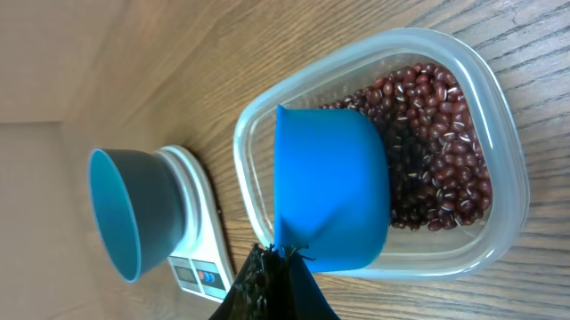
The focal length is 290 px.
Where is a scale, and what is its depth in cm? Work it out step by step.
Position in the image: (199, 259)
Opposite edges: (169, 146), (209, 298)
Span in the image = √((209 - 169)² + (298 - 146)²) = 157 px
Physical span ≈ 21.7 cm
Distance = focal length · physical span / span in the image = 290 · 21.7 / 157 = 40.1 cm
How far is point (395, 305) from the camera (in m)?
0.22
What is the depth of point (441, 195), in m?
0.15
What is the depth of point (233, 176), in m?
0.34
